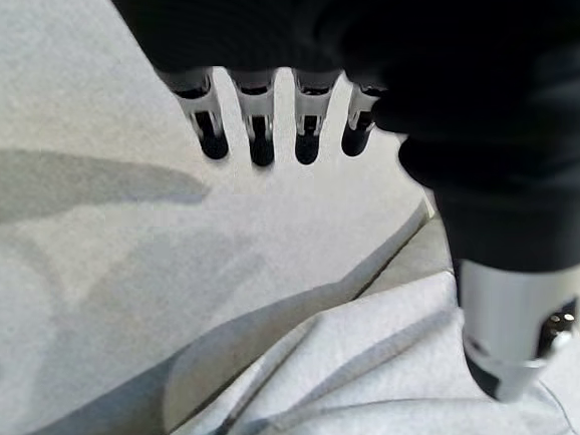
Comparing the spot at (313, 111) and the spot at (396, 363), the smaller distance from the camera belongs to the spot at (313, 111).
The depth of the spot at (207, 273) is 24.9 cm.
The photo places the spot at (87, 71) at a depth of 19.1 cm.
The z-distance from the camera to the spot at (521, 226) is 6.2 cm.
